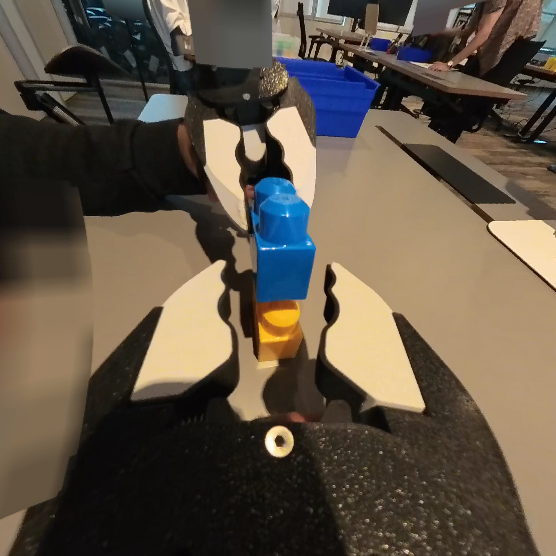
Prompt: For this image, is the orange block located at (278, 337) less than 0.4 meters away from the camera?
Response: Yes

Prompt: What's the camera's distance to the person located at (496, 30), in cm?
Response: 201.5 centimeters

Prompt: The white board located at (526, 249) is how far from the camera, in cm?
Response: 32.5 centimeters

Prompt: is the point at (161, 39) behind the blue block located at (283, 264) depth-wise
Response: Yes

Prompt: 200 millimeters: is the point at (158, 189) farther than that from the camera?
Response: Yes

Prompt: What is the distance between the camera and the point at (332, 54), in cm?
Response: 370.1 centimeters

